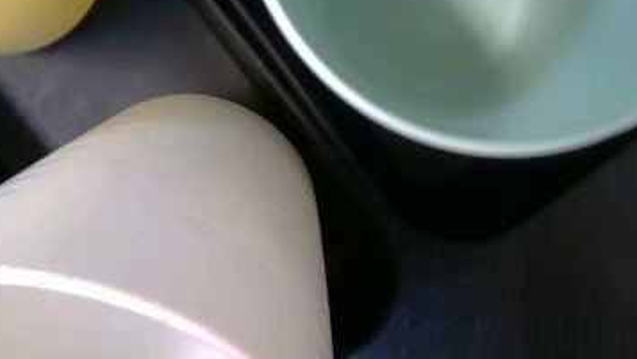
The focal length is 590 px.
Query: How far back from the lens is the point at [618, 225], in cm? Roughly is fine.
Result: 17 centimetres
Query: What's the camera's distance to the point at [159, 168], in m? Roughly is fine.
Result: 0.09 metres
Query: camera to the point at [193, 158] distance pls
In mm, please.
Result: 98 millimetres
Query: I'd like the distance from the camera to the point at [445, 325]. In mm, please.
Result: 171 millimetres
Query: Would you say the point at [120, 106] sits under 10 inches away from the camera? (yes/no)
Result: Yes
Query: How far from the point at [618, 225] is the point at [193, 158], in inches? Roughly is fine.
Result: 5 inches
